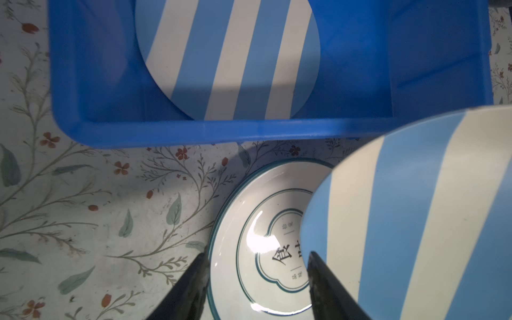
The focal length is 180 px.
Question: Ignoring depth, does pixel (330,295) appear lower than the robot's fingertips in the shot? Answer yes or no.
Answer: Yes.

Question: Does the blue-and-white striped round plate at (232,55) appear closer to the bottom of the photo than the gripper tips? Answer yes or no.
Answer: No.

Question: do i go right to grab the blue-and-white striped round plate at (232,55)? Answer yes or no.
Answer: No.

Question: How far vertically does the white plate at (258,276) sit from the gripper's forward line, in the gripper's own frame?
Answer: Down 10.9 centimetres.

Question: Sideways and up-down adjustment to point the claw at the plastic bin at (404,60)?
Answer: Right 21.1 centimetres, up 9.2 centimetres.

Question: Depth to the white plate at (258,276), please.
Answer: ~19.9 centimetres.

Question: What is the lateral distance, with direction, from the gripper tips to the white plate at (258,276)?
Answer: Right 0.4 centimetres.

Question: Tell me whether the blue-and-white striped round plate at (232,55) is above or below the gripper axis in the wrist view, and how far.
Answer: Up 9.6 centimetres.

